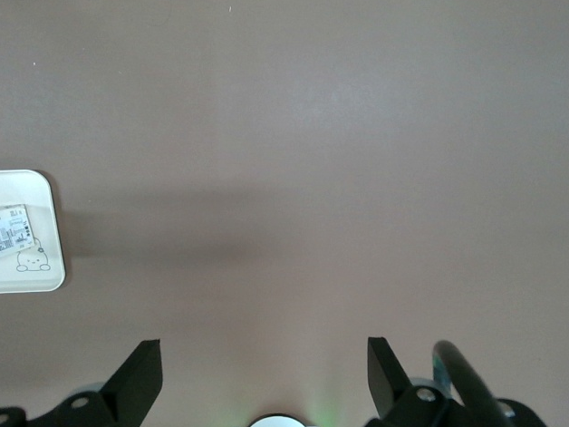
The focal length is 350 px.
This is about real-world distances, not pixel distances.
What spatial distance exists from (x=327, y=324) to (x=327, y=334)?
0.85 inches

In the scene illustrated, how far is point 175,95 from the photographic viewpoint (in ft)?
1.893

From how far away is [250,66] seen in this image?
1.866ft

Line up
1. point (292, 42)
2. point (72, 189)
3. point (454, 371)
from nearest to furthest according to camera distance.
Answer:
point (454, 371)
point (292, 42)
point (72, 189)

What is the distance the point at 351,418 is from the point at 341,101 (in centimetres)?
62.7

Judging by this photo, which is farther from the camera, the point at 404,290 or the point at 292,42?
the point at 404,290

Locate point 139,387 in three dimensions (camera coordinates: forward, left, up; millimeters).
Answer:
(127, 53, -64)

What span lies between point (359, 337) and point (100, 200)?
541 mm

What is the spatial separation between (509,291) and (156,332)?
0.681 meters

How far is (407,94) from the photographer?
1.903 feet

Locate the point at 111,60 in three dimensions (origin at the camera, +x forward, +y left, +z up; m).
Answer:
(0.564, 0.278, 0.247)

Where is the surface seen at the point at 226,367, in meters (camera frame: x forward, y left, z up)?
(0.688, 0.115, -0.304)

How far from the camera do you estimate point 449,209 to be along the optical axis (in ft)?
2.045

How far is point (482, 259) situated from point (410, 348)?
22.0cm

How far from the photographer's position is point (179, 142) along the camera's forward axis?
0.594 m

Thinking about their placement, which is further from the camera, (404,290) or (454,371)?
(404,290)

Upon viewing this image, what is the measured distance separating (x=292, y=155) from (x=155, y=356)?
0.489 metres

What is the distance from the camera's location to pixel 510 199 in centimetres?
62.0

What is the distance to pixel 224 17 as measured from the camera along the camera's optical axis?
55.2cm

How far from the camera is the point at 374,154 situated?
1.973 ft

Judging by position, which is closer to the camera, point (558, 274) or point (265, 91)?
point (265, 91)

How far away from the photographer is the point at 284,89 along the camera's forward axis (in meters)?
0.577

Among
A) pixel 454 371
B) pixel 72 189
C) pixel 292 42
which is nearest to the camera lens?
pixel 454 371
